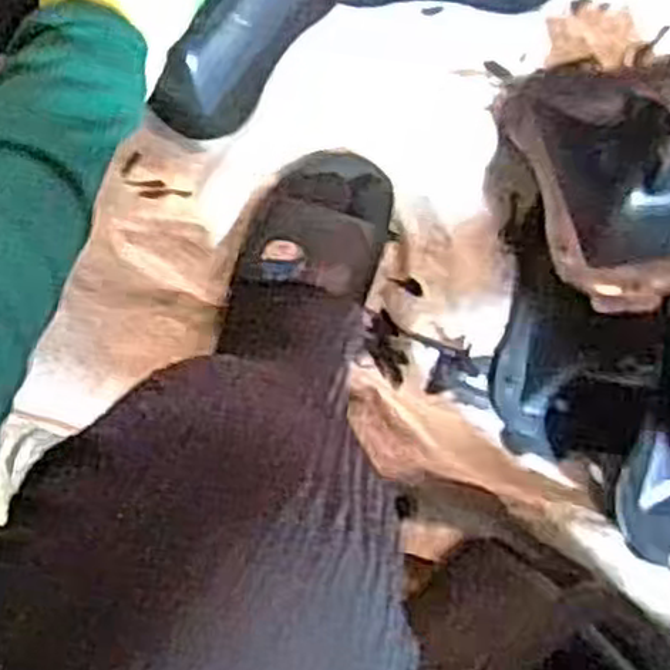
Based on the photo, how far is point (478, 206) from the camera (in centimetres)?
72.1

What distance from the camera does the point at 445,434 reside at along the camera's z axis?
72.5 cm

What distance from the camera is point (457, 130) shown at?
2.379 feet

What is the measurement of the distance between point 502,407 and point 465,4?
0.958ft

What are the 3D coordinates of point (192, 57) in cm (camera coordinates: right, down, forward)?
(-10.1, -19.9, 68.9)

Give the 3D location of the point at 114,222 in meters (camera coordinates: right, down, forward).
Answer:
(-0.158, -0.081, 0.698)

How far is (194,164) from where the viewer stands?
2.348 ft

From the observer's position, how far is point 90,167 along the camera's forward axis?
424 millimetres

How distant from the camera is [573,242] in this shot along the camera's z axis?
2.198ft

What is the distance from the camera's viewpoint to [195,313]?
0.706 meters

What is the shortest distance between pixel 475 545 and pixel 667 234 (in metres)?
0.245

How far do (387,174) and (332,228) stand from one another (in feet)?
0.227

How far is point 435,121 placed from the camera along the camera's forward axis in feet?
2.378

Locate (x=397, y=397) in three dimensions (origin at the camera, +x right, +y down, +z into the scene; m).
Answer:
(0.042, 0.042, 0.726)

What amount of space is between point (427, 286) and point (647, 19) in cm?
25.3

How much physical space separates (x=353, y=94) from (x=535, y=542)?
13.09 inches

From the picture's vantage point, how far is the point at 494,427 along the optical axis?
0.740m

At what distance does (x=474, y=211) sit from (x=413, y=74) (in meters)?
0.110
